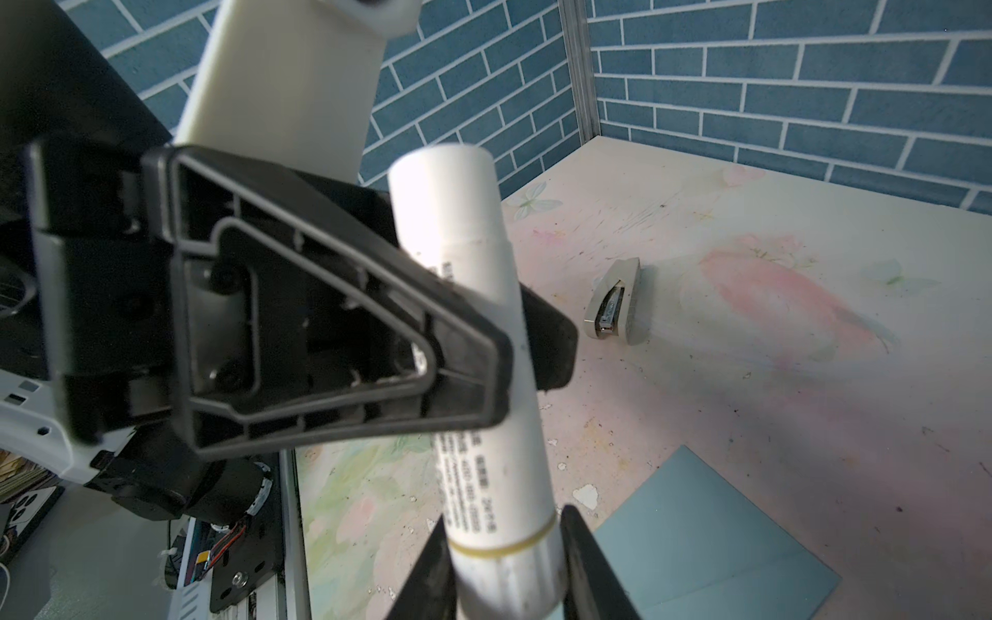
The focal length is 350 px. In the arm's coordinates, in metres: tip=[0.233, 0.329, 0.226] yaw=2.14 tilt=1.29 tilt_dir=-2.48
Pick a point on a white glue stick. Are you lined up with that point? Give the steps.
White glue stick: pixel (494, 476)
Going straight down, the gripper lands at: (500, 524)
Offset right in the picture ~ 0.011 m
Offset up in the picture ~ -0.006 m, ignoring height (the point only appears above the landing spot because of the viewpoint)
Picture right, in the arm's axes = (cos(yaw), sin(yaw)) = (cos(2.14), sin(2.14)) = (-0.539, 0.842)
Picture up, in the arm's axes = (-sin(yaw), cos(yaw)) = (-0.842, -0.539)
Move = offset right * picture right + offset up * picture up = 0.011 * (-0.539, 0.842) + (-0.006) * (-0.842, -0.539) = (-0.001, 0.012) m
Target = tip + move = (0.233, 0.329) + (-0.001, 0.012) = (0.232, 0.341) m
Length of the move = sqrt((-0.001)**2 + 0.012**2) = 0.012 m
Lined up (within 0.02 m)? 0.012 < 0.02, so yes
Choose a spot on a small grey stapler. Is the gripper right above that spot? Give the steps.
Small grey stapler: pixel (607, 319)
Going straight down, the gripper lands at: (500, 524)
Offset right in the picture ~ 0.063 m
Offset up in the picture ~ 0.243 m
Picture right, in the arm's axes = (cos(yaw), sin(yaw)) = (cos(2.14), sin(2.14)) = (-0.539, 0.842)
Picture up, in the arm's axes = (-sin(yaw), cos(yaw)) = (-0.842, -0.539)
Move = offset right * picture right + offset up * picture up = 0.063 * (-0.539, 0.842) + 0.243 * (-0.842, -0.539) = (-0.239, -0.078) m
Target = tip + move = (0.233, 0.329) + (-0.239, -0.078) = (-0.006, 0.251) m
Length of the move = sqrt((-0.239)**2 + (-0.078)**2) = 0.251 m
Lined up (within 0.02 m)? 0.251 >= 0.02, so no
